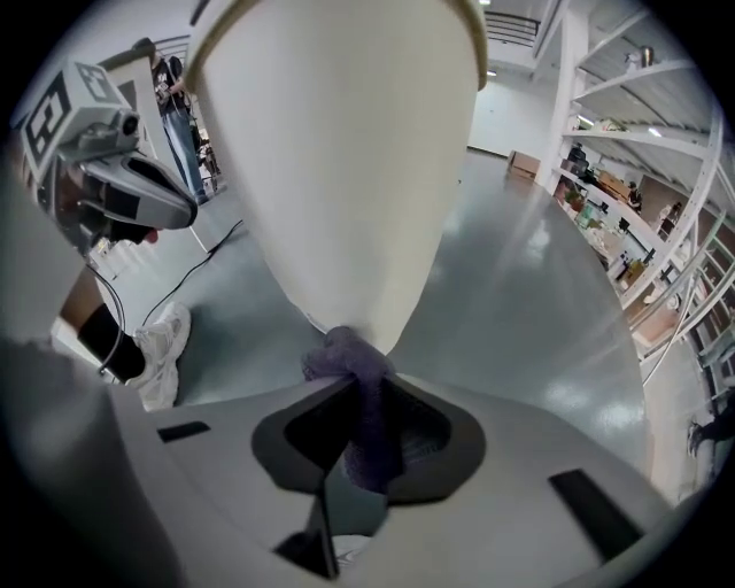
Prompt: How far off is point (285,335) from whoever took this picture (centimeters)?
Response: 31.4 centimeters

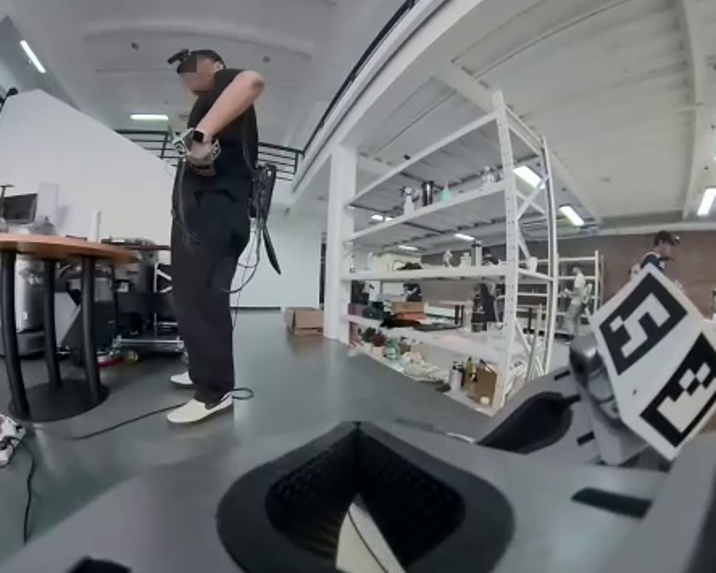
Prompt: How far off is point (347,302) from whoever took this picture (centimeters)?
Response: 275.3 centimeters

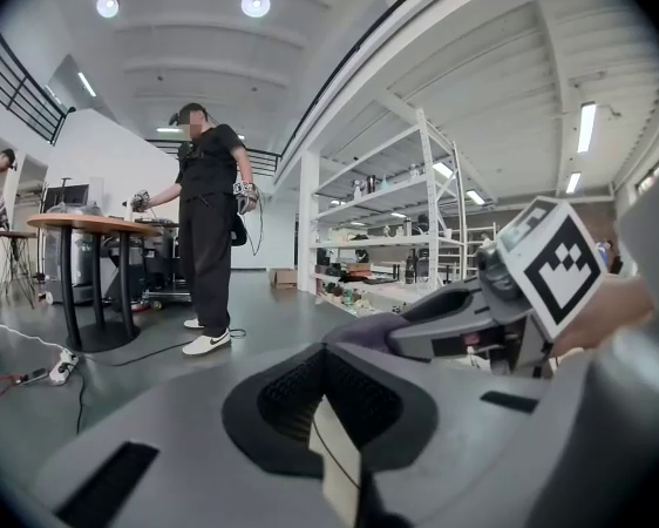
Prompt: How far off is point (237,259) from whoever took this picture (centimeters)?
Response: 521.0 centimeters

